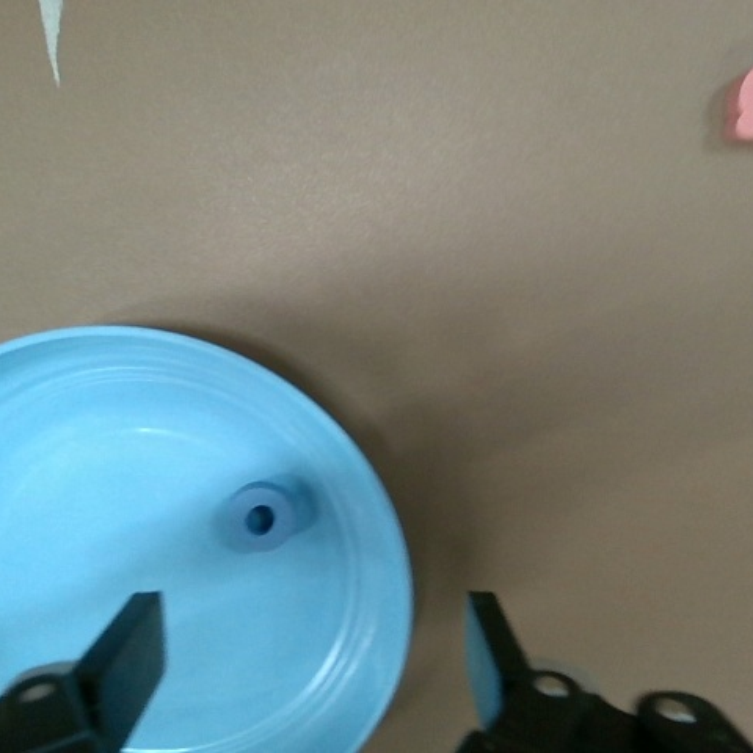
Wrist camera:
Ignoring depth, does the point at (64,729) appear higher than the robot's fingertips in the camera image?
no
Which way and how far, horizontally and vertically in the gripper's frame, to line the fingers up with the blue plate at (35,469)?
10.6 centimetres to the left, 2.6 centimetres up
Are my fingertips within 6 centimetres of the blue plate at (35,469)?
no
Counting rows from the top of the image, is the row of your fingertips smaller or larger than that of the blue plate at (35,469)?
larger
